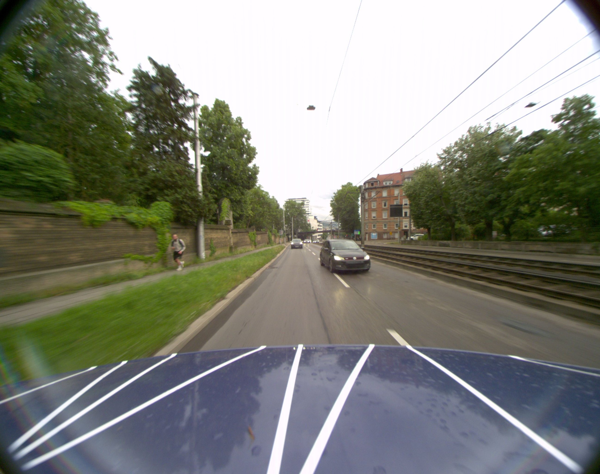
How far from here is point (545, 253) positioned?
16.0 m

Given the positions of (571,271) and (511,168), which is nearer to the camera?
(571,271)

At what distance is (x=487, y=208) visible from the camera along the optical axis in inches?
835

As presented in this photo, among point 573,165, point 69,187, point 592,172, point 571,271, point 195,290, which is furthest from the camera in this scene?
point 573,165

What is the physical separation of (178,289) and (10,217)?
404 centimetres

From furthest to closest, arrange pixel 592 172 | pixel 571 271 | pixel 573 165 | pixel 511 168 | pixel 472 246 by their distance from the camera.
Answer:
1. pixel 472 246
2. pixel 511 168
3. pixel 573 165
4. pixel 592 172
5. pixel 571 271

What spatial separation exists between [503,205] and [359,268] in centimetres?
1967

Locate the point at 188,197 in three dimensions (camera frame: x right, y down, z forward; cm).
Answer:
(-586, -215, 1093)

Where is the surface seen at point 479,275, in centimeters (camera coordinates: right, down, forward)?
(658, 134, 779)

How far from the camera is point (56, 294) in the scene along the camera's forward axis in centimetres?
571

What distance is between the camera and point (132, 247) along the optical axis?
855 cm

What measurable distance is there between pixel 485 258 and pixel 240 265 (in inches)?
540

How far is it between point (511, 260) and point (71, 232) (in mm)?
18226

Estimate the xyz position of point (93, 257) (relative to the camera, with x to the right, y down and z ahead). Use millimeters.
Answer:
(-6891, 588, 7001)

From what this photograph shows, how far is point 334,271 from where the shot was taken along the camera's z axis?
32.4 feet

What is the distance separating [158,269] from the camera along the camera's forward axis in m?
9.51

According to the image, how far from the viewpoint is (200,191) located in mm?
13101

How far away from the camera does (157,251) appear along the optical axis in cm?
994

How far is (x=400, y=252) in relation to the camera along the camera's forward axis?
57.7ft

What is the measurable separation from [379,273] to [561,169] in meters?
19.0

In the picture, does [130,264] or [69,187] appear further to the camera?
[130,264]

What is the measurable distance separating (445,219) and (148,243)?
34904 mm

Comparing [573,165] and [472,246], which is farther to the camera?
[472,246]
